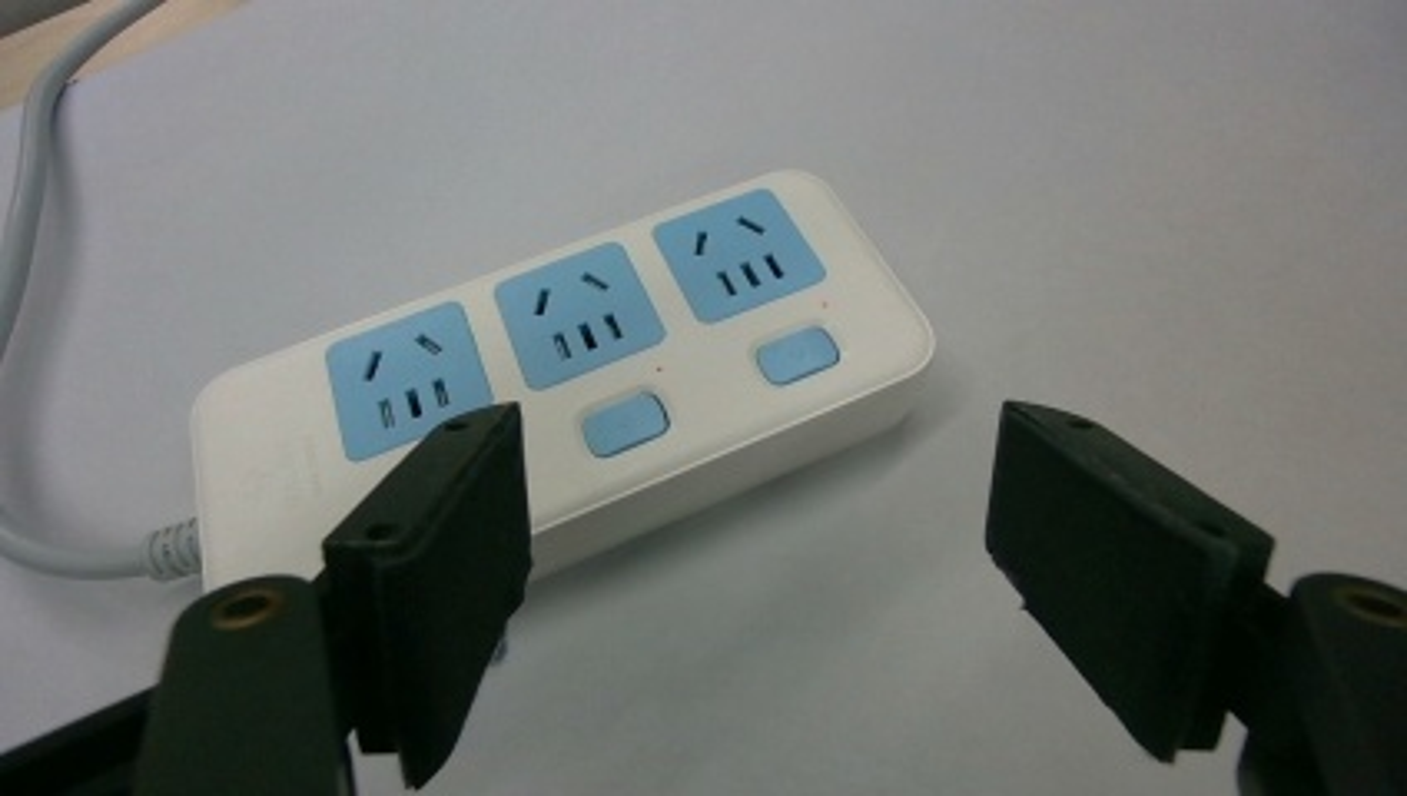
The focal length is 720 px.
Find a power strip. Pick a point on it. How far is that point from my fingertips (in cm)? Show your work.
Where the fingertips would meet: pixel (765, 446), depth ≈ 11.4 cm
Power strip: pixel (705, 346), depth ≈ 16.8 cm
Ahead = object depth − fingertip depth = 16.8 − 11.4 = 5.4 cm
Right of the fingertips ≈ -0.9 cm
Down from the fingertips ≈ -2.0 cm
Distance = √(ahead² + right² + down²) = √(5.4² + (-0.9)² + (-2.0)²) = 5.8 cm
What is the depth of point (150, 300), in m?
0.221
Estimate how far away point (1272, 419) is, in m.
0.184
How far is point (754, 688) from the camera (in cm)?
15.9
